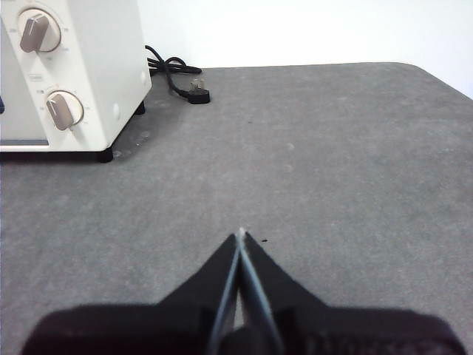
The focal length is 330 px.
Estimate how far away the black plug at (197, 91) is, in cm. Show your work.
True size ≈ 3.5 cm
Edge pixels: (188, 91), (209, 91)
Size in pixels = 209 - 188 = 21 px
Depth = focal length × true size / size in pixels = 330 × 3.5 / 21 = 55.0 cm
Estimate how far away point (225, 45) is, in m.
0.711
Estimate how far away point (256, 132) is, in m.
0.468
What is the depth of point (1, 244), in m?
0.289
